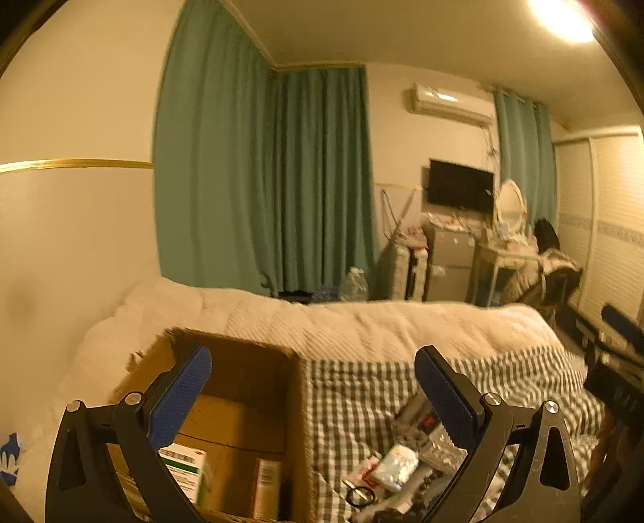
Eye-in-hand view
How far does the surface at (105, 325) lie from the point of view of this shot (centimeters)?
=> 48.8cm
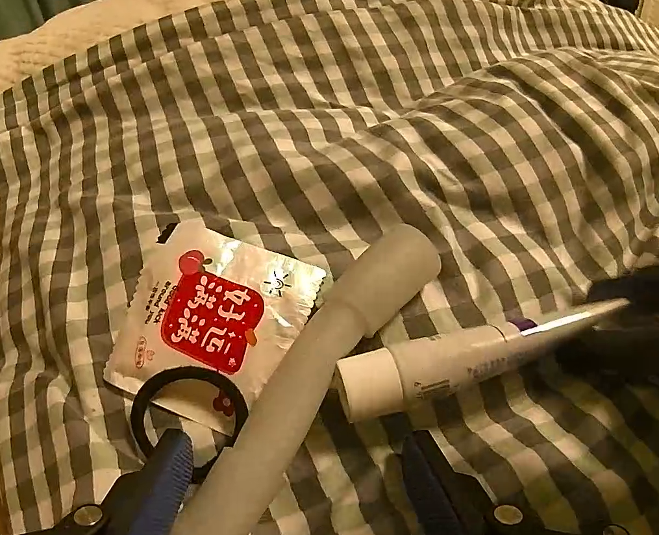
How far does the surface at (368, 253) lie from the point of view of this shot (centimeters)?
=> 12.9cm
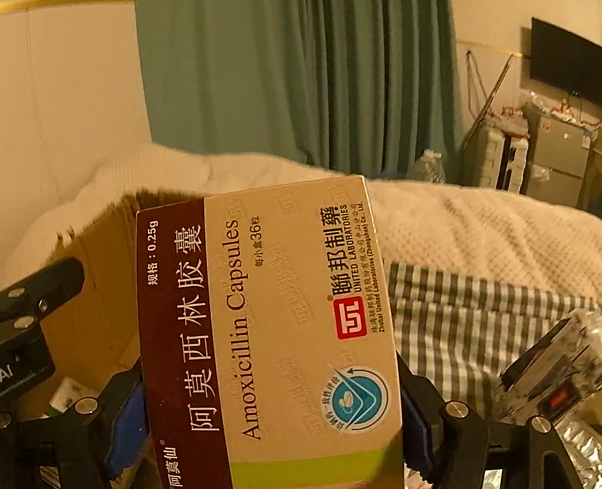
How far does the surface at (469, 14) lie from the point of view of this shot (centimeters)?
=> 143.3cm
